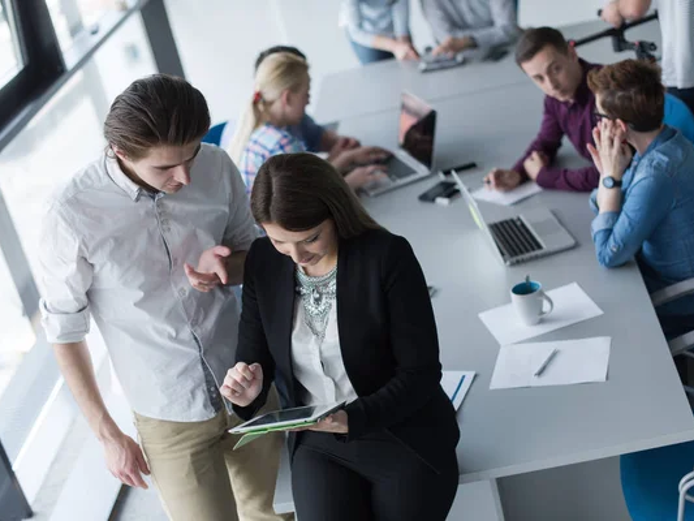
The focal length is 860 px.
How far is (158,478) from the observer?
7.36ft

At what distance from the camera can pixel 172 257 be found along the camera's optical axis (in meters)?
2.09

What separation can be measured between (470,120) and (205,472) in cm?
233

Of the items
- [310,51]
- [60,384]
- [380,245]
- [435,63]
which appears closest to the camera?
[380,245]

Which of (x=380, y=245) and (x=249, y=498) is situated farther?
(x=249, y=498)

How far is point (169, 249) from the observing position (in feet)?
6.85

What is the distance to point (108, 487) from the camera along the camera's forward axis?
341 cm

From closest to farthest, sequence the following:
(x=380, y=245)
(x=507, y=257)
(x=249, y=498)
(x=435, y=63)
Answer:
(x=380, y=245), (x=249, y=498), (x=507, y=257), (x=435, y=63)

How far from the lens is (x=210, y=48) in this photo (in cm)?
723

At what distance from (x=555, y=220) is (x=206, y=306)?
1.38 meters

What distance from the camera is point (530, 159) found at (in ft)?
11.0

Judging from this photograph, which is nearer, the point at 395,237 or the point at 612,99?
the point at 395,237

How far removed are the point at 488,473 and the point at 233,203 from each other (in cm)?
93

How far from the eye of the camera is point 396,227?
129 inches

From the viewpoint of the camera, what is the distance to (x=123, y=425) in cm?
373

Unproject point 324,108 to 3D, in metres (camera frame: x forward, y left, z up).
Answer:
(4.57, 0.12, 0.81)

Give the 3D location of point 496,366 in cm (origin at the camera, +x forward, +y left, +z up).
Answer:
(235, -41, -29)

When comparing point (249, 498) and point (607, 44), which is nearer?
point (249, 498)

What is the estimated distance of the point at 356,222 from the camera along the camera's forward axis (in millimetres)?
2049

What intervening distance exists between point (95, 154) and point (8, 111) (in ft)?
5.23

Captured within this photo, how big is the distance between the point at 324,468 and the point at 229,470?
1.40 ft

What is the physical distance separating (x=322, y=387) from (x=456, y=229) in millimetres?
1218

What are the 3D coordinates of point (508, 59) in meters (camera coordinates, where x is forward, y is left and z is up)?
(4.60, -0.87, 1.08)
